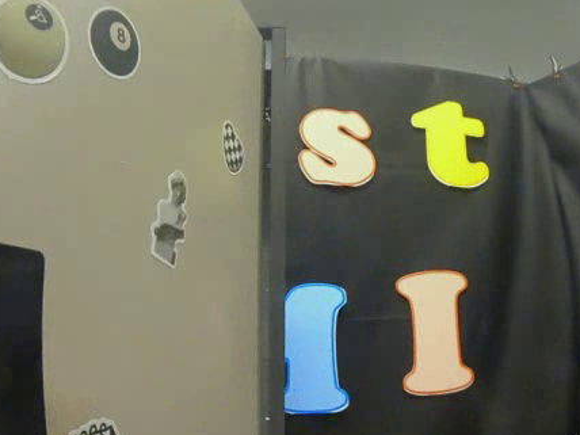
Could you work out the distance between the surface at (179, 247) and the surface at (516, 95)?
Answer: 119.8 centimeters
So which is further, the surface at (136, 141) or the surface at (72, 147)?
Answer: The surface at (136, 141)
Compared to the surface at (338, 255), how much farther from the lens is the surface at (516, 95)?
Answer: 20.5 centimeters
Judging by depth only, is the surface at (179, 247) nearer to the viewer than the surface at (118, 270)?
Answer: No
